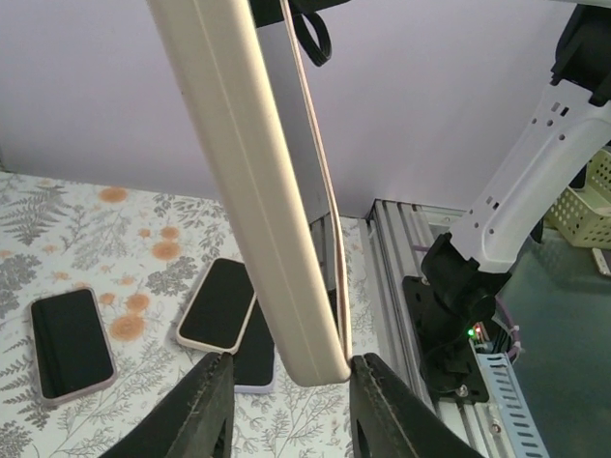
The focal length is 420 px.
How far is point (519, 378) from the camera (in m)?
0.525
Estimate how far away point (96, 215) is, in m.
0.670
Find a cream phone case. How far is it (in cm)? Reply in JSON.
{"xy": [210, 40], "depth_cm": 5.4}
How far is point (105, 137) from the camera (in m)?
0.745
